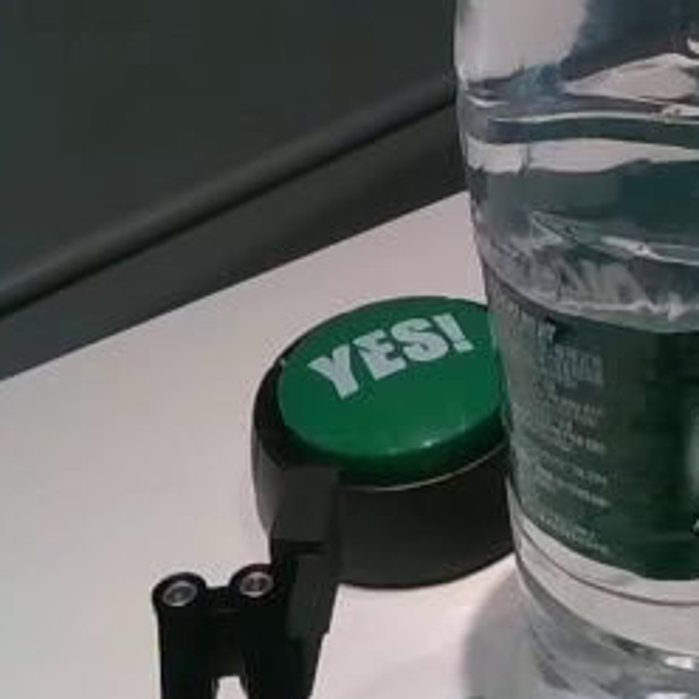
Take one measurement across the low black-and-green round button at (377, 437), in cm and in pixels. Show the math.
Physical span: about 7.5 cm
Opposite edges: (367, 305), (390, 589)
Span in the image = sqrt((390 - 367)^2 + (589 - 305)^2) = 285 px
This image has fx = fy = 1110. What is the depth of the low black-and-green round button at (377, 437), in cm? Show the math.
Depth = focal length * physical span / span in the image = 1110 * 7.5 / 285 = 29.2 cm
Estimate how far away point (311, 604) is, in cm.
14.8
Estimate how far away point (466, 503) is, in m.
0.266
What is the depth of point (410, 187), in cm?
79.8
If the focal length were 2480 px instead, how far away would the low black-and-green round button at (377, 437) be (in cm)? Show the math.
Depth = focal length * physical span / span in the image = 2480 * 7.5 / 285 = 65.3 cm
